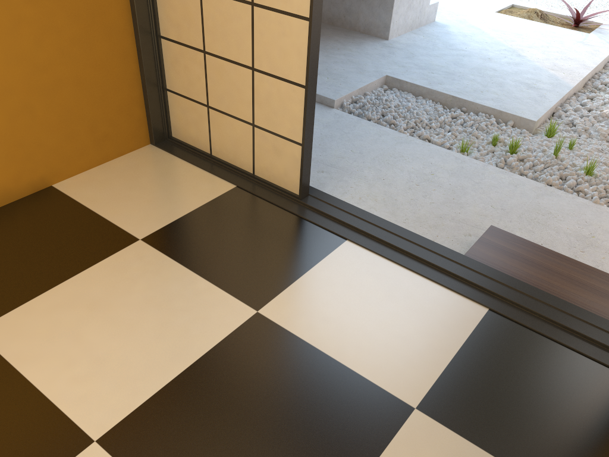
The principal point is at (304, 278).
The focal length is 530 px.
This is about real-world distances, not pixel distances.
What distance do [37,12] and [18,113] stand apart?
0.41m

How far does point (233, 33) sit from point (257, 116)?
360 mm

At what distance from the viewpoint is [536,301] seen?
6.72 ft

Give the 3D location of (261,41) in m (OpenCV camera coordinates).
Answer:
(-0.18, -0.99, 2.20)

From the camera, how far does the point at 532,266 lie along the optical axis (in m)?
2.29

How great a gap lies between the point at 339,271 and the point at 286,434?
31.2 inches

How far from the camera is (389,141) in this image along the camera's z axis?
336 centimetres

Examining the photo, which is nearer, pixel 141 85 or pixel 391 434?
pixel 391 434

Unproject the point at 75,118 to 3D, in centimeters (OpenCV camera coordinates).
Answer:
(-107, -74, 245)

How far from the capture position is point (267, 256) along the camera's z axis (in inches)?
86.4

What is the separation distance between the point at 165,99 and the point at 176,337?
1498 millimetres

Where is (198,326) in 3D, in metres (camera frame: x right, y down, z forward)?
(-0.38, 0.17, 1.87)

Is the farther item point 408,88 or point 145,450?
point 408,88

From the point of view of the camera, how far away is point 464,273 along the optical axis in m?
2.15

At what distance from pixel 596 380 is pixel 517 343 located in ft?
0.90

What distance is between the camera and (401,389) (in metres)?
1.71

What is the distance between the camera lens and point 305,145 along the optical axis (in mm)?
2322

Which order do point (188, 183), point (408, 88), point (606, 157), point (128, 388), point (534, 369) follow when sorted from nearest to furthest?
point (128, 388)
point (534, 369)
point (188, 183)
point (606, 157)
point (408, 88)

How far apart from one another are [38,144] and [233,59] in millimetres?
957

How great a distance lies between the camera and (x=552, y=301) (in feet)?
6.78

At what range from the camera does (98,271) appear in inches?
81.2

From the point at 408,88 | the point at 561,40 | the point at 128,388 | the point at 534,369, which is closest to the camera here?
the point at 128,388

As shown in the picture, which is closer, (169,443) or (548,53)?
(169,443)
